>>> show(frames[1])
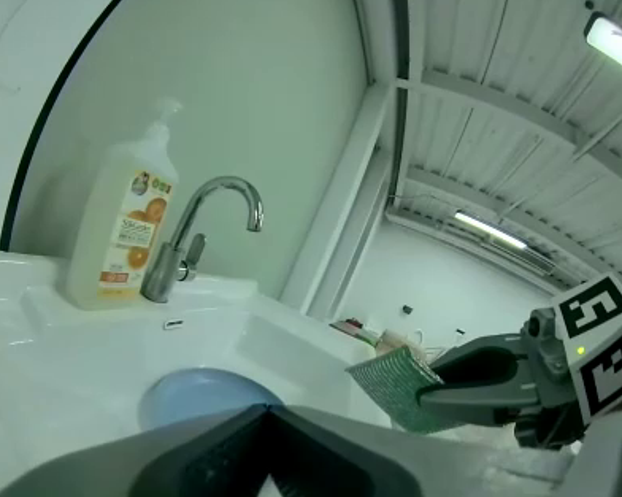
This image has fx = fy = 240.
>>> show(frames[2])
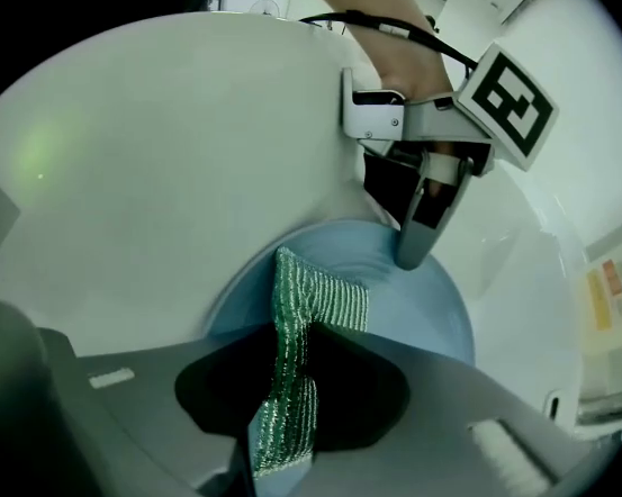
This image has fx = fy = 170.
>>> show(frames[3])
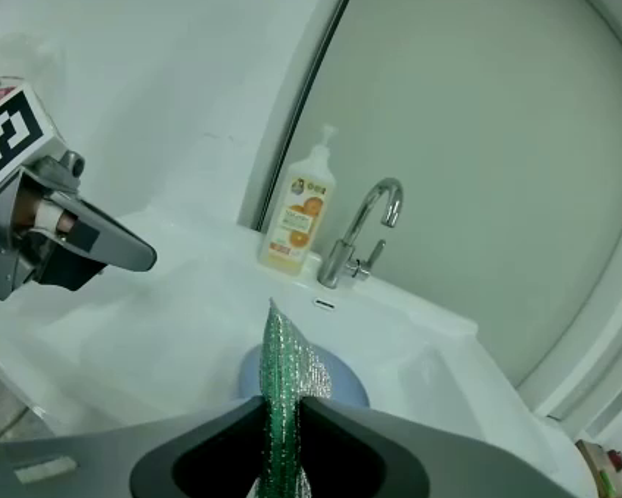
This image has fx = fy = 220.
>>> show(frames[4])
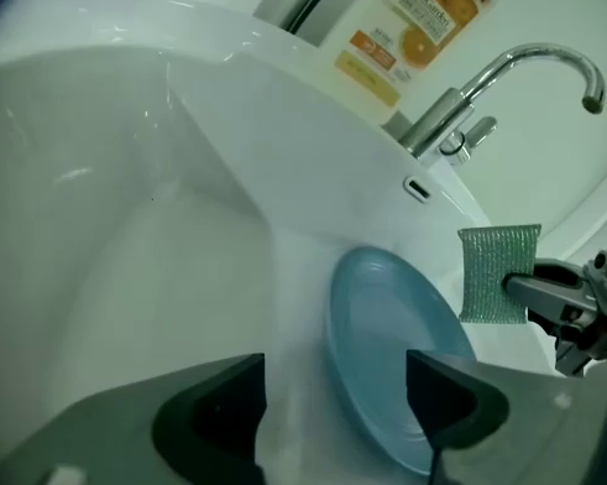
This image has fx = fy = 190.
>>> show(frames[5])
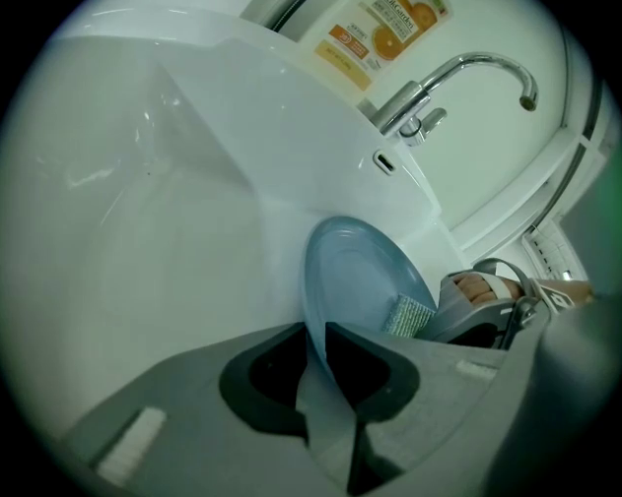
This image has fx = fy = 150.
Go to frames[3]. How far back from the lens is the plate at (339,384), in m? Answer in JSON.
{"estimate_m": 0.38}
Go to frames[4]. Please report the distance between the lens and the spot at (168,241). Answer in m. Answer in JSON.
{"estimate_m": 0.13}
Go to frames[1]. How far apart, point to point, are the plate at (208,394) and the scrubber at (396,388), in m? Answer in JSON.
{"estimate_m": 0.33}
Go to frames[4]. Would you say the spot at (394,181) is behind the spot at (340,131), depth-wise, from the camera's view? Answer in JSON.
{"estimate": true}
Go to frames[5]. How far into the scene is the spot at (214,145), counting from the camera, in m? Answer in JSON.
{"estimate_m": 0.11}
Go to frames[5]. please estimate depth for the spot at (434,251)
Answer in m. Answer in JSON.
{"estimate_m": 0.31}
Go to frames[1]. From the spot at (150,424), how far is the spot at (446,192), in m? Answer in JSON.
{"estimate_m": 3.66}
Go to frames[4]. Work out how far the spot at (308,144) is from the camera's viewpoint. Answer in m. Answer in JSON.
{"estimate_m": 0.16}
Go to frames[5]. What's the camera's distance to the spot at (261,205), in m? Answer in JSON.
{"estimate_m": 0.15}
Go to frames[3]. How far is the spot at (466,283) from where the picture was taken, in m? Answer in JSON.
{"estimate_m": 0.67}
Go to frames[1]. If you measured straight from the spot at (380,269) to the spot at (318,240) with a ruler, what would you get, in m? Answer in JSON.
{"estimate_m": 2.70}
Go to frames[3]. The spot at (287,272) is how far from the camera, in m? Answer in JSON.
{"estimate_m": 0.47}
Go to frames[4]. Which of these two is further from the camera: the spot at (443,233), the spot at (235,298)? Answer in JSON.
{"estimate": "spot at (443,233)"}
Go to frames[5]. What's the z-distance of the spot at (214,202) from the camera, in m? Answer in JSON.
{"estimate_m": 0.12}
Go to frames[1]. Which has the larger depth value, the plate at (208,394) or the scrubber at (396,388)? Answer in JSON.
{"estimate": "plate"}
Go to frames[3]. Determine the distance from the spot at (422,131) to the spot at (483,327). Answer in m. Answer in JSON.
{"estimate_m": 0.72}
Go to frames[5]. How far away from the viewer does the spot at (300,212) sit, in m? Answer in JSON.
{"estimate_m": 0.19}
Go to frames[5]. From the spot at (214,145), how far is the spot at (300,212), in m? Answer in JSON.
{"estimate_m": 0.12}
